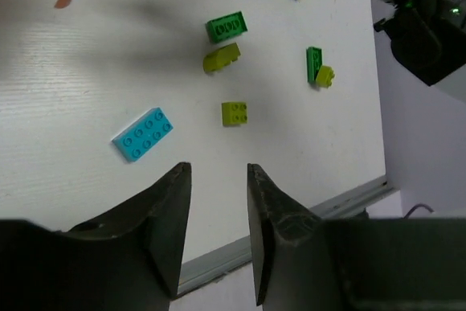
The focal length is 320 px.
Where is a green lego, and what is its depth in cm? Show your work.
Pixel: (225, 27)
Opposite edges: (222, 17), (230, 38)
Apparent size = sqrt((230 - 222)^2 + (38 - 17)^2) = 22 px
Real size: about 3.2 cm
Depth = focal length * real size / apparent size = 320 * 3.2 / 22 = 46.5 cm
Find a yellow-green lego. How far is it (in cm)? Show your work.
Pixel: (220, 59)
Opposite edges: (203, 67), (239, 49)
Apparent size = sqrt((239 - 203)^2 + (67 - 49)^2) = 40 px
Real size: about 5.5 cm
Depth = focal length * real size / apparent size = 320 * 5.5 / 40 = 44.0 cm
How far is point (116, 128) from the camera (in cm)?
35.9
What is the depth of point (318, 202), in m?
0.61
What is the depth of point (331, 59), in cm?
64.7
